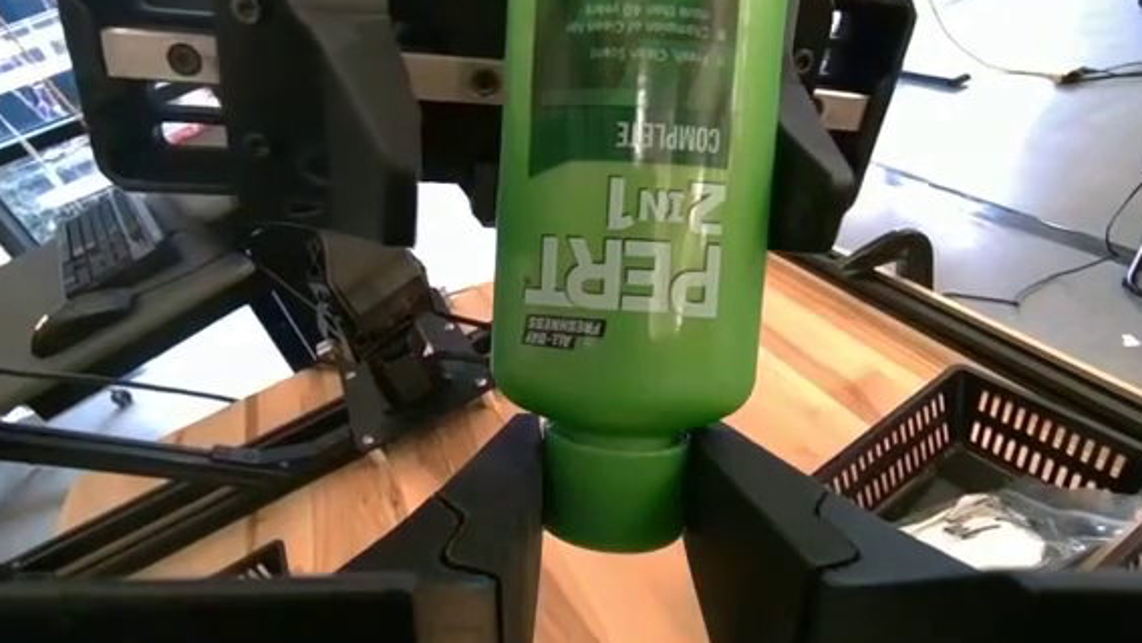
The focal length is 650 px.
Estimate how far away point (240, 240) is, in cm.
86.9
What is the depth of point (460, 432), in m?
0.56
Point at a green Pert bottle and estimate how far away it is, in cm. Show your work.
Position in the image: (643, 37)
Opposite edges: (498, 245), (763, 259)
Size in pixels = √((763 − 498)² + (259 − 245)²) = 265 px
Real size ≈ 3.6 cm
Distance from the camera = focal length × real size / size in pixels = 650 × 3.6 / 265 = 8.8 cm
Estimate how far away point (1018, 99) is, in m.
2.44
